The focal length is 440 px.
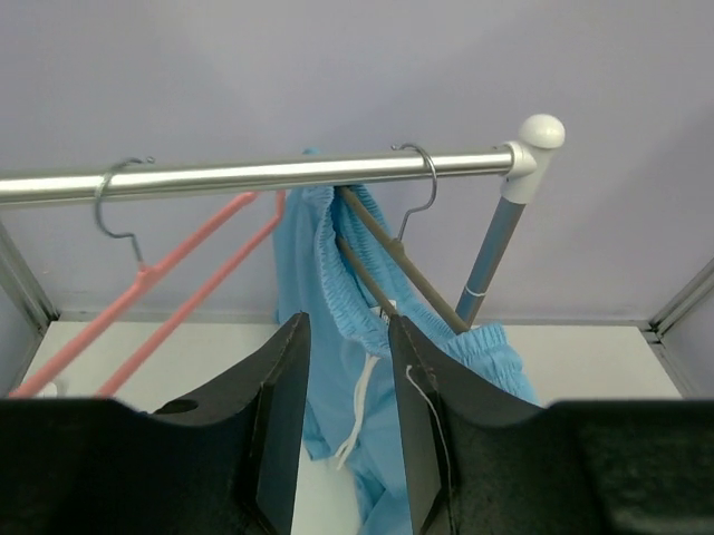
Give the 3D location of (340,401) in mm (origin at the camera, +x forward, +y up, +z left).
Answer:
(502, -151, 21)

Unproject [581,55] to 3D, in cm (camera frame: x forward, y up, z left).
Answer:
(50.1, 25.2, -26.0)

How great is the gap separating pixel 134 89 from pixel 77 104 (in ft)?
0.232

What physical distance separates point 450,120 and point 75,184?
1.451 ft

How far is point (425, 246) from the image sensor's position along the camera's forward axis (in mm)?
707

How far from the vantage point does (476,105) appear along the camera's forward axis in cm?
53.5

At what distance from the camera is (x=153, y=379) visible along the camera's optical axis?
673 millimetres

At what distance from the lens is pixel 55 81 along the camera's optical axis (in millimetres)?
471

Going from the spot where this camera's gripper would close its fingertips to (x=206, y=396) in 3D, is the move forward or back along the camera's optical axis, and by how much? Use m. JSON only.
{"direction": "back", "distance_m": 0.069}

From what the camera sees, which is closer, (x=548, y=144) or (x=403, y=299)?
(x=548, y=144)

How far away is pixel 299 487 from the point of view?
59.1cm

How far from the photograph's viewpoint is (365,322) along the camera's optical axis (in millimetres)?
379

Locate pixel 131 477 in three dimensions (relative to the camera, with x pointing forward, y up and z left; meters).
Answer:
(0.042, -0.020, 0.022)

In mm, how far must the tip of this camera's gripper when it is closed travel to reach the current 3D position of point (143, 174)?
159

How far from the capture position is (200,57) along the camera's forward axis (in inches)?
18.34

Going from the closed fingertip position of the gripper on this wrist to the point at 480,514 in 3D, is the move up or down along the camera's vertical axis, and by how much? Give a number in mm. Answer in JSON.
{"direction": "down", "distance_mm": 17}

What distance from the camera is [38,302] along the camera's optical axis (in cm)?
70.4

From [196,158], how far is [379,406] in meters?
0.381

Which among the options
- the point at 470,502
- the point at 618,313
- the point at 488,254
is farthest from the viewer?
the point at 618,313

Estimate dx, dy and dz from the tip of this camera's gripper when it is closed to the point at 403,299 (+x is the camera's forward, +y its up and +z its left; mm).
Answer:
(274, -8, -45)

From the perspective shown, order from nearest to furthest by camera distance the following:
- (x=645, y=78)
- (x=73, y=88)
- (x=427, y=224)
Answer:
(x=73, y=88), (x=645, y=78), (x=427, y=224)

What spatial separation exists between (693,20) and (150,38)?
595 mm

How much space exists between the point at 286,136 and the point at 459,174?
1.036 ft

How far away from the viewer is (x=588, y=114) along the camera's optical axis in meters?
0.558

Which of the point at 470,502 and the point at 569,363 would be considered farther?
the point at 569,363

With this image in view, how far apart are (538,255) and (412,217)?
0.249 metres

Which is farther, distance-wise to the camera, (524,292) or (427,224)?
(524,292)
